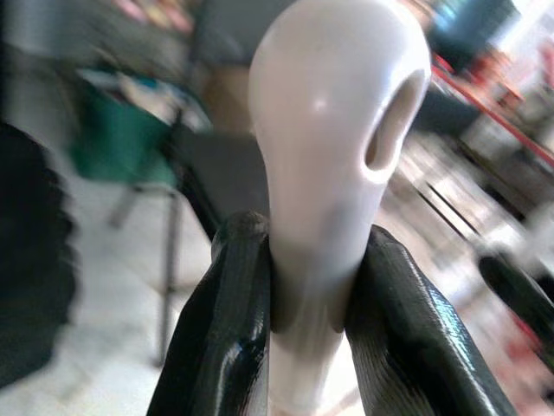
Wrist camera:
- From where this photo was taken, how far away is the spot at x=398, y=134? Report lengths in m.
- 0.062 m
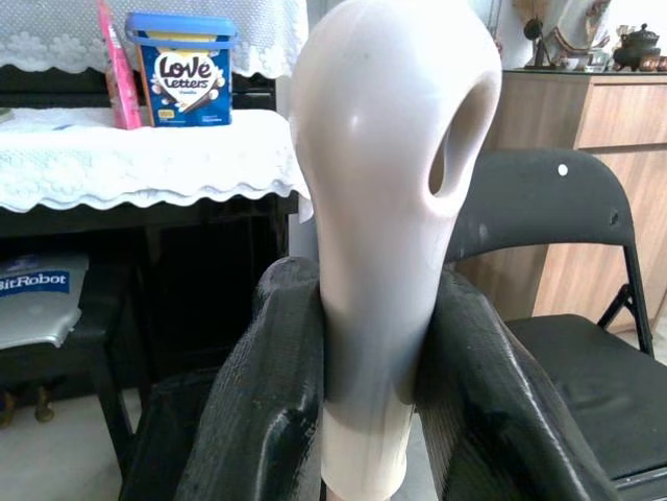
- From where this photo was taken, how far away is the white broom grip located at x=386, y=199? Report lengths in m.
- 0.059 m
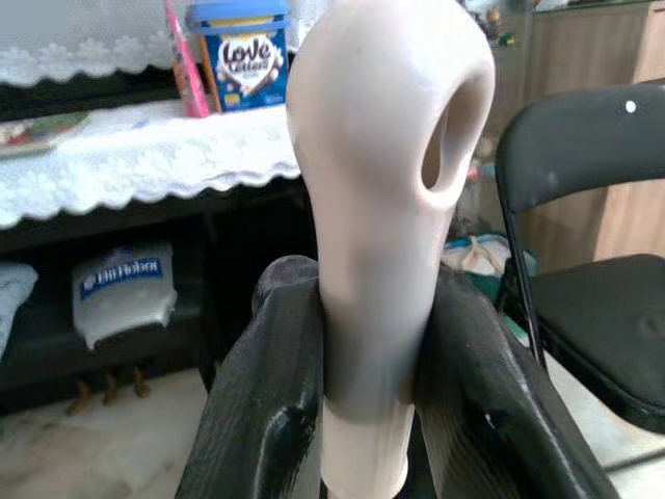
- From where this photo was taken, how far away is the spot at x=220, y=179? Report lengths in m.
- 0.722 m
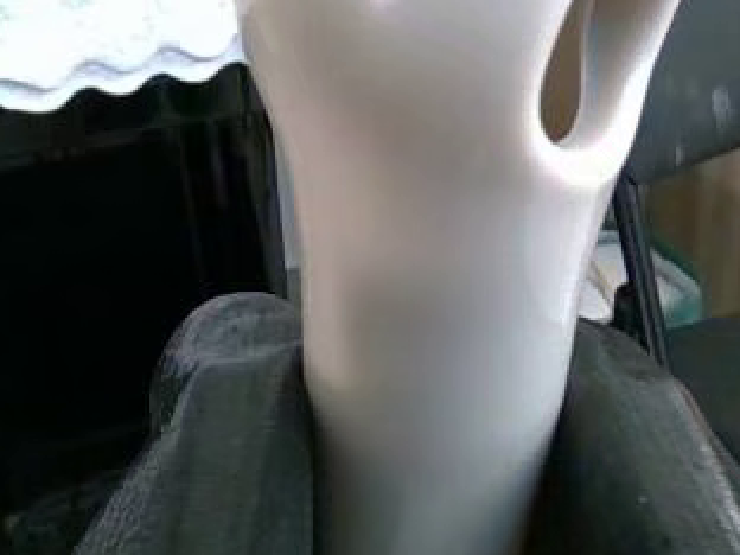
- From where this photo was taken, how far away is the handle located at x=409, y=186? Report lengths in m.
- 0.061 m
